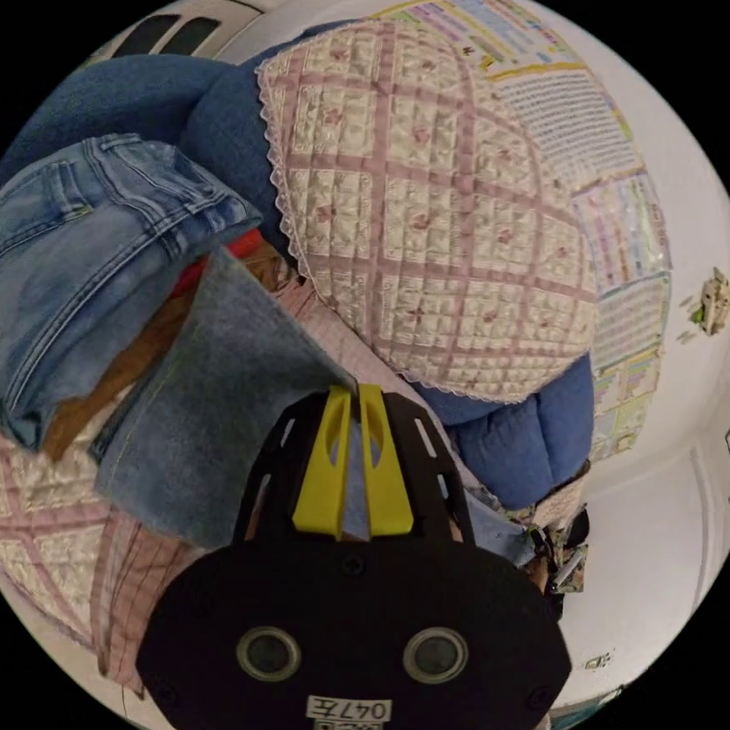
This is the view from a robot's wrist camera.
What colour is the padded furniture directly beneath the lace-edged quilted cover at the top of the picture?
Blue
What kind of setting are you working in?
You are indoors in a home, at a blue sofa with clothes and fabric covers on it.
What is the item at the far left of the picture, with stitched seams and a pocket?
It is a piece of blue denim clothing that looks like a pair of jeans.
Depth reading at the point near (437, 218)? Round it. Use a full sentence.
The distance between the lens and the point near (437, 218) is 1.4 metres.
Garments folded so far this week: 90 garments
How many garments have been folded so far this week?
90 garments
